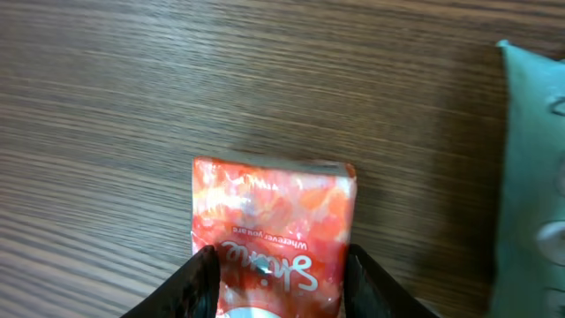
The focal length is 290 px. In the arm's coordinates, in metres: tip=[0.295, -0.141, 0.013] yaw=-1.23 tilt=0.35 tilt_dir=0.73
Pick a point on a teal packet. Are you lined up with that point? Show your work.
Teal packet: pixel (528, 296)
Where the gripper would land: (280, 261)
Gap right in the image ≈ 0.074 m
Gap up in the image ≈ -0.004 m
Image right, in the arm's axes = (cos(yaw), sin(yaw)) = (cos(-1.23), sin(-1.23)) = (0.334, -0.942)
Image up, in the arm's axes = (-sin(yaw), cos(yaw)) = (0.942, 0.334)
Move = gap right × image right + gap up × image up = 0.074 × (0.334, -0.942) + (-0.004) × (0.942, 0.334) = (0.021, -0.071) m
Goal = tip + move = (0.295, -0.141) + (0.021, -0.071) = (0.316, -0.212) m
Length of the move = √(0.021² + (-0.071)²) = 0.074 m
Lined up (within 0.02 m)? 0.074 ≥ 0.02, so no
